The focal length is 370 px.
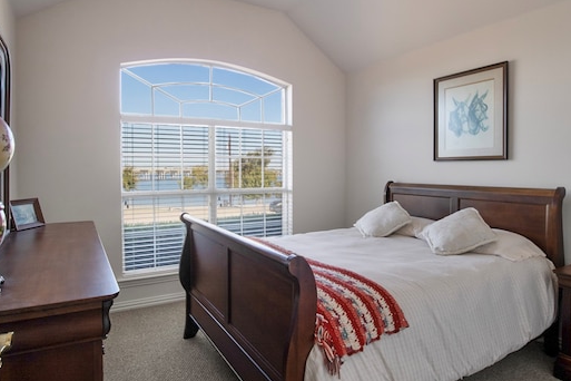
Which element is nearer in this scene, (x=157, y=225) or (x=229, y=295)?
(x=229, y=295)

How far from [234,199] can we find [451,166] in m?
2.31

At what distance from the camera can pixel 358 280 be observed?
2.07 metres

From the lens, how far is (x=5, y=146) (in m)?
1.34

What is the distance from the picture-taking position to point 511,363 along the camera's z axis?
8.68ft

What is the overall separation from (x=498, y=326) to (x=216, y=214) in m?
2.84

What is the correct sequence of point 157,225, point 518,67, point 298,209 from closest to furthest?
point 518,67 < point 157,225 < point 298,209

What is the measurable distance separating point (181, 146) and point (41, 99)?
1.30m

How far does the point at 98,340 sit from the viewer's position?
3.96 ft

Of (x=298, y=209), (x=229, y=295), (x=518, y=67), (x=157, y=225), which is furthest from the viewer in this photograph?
(x=298, y=209)

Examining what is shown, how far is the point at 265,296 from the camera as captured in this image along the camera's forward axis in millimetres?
1844

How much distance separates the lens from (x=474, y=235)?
281 centimetres

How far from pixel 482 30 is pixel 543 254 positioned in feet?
6.46

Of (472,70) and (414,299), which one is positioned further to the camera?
(472,70)

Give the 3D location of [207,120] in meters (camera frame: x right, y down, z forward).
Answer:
(-0.85, -0.76, 4.02)

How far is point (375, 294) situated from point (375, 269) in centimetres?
47

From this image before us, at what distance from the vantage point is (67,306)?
1.13 meters

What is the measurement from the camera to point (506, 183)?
10.5 ft

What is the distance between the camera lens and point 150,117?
12.2 ft

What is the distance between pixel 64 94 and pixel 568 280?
4.16 m

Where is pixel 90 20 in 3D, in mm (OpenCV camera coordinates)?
(-1799, -1568, 3369)

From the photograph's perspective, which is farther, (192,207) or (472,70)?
(192,207)

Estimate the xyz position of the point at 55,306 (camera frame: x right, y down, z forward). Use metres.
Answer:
(-0.69, 0.35, 1.11)
